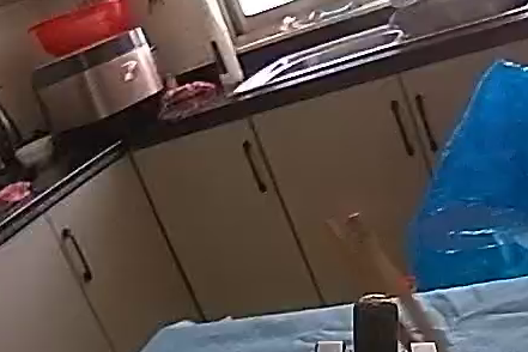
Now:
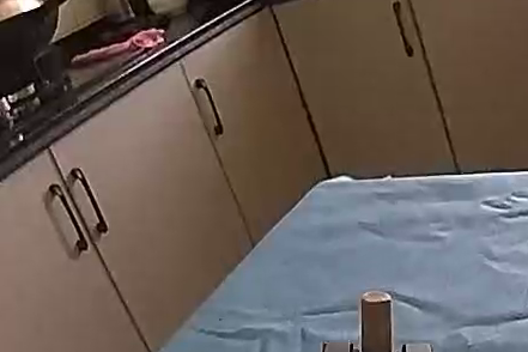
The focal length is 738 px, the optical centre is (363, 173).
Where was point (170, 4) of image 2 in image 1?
[37, 155]
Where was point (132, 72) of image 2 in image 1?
[3, 225]
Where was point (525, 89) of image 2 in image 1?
[374, 213]
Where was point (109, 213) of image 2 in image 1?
out of view
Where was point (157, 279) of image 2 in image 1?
out of view
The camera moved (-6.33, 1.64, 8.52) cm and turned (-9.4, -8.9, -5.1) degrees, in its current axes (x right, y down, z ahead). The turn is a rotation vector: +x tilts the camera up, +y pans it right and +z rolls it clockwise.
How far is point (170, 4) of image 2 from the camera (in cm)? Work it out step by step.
Match in image 1: (37, 155)
Lens distortion: too large to triangulate
Estimated depth ~ 183.2 cm
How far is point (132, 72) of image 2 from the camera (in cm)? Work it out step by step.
Match in image 1: (3, 225)
Lens distortion: too large to triangulate
Estimated depth ~ 135.1 cm
